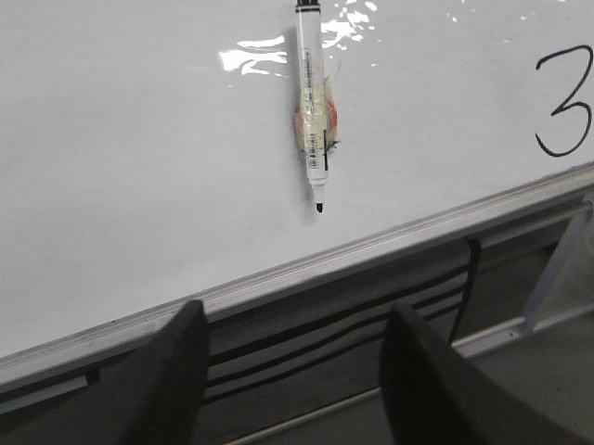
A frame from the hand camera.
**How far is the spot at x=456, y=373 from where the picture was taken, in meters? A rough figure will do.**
Around 0.08 meters

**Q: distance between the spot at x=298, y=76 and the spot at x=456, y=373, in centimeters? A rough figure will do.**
Around 26 centimeters

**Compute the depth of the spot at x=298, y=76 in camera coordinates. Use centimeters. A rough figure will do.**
Around 31 centimeters

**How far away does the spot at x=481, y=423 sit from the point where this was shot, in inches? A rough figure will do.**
Around 3 inches

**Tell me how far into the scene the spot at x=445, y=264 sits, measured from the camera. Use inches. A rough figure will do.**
Around 19 inches

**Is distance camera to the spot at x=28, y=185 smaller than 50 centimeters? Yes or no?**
Yes

